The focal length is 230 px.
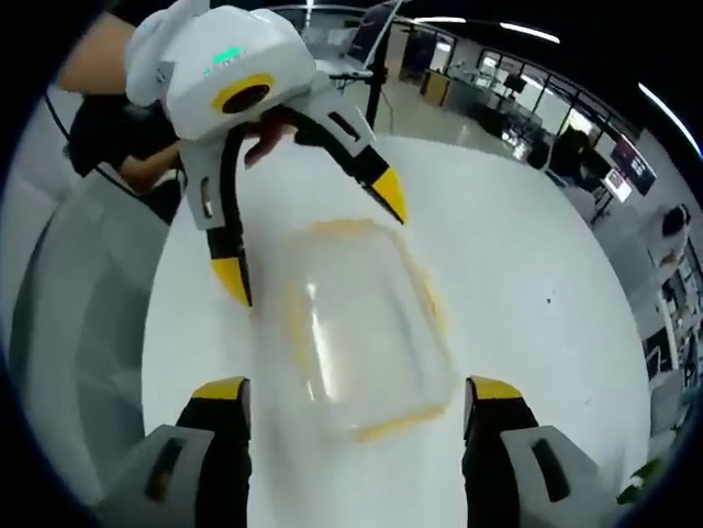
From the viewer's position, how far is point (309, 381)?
19.9 cm

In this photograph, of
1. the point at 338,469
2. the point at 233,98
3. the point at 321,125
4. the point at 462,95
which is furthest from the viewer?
the point at 462,95

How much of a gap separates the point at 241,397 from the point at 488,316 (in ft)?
0.95

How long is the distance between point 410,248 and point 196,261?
28.8 centimetres

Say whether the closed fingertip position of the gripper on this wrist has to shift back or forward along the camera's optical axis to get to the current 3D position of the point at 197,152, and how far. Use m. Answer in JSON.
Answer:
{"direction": "back", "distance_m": 0.022}

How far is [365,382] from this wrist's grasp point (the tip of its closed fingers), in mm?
94

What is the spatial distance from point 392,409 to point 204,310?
0.22 metres

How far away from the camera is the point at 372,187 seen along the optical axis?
0.15m

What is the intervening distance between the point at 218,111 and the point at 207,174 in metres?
0.06

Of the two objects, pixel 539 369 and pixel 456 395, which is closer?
pixel 456 395

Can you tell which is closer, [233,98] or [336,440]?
[233,98]

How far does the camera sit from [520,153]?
2.87 meters

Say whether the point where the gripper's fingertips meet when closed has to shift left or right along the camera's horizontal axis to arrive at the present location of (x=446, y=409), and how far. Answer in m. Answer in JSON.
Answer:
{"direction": "right", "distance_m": 0.083}

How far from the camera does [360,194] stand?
36.1 cm

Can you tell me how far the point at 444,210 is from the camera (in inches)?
14.63

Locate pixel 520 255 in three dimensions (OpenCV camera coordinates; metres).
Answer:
(0.299, -0.026, 0.345)

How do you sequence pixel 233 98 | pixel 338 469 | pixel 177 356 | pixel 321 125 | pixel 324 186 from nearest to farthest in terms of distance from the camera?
1. pixel 233 98
2. pixel 321 125
3. pixel 338 469
4. pixel 177 356
5. pixel 324 186

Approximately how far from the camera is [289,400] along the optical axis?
185mm

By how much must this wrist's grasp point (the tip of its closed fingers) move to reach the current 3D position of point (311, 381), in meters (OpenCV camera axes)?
(-0.052, 0.050, 0.072)

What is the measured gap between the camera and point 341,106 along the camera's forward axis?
0.387 feet

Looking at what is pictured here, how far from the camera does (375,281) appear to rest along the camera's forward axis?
272 mm

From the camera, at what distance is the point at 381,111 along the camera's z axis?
2534 millimetres

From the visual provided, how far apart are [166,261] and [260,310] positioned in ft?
0.56

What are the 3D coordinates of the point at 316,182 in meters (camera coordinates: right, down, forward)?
(-0.063, -0.147, 0.366)

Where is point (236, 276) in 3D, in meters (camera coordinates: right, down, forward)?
(-0.086, 0.005, 0.154)

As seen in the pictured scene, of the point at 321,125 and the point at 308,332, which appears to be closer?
the point at 321,125

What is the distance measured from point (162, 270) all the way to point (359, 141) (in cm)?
29.4
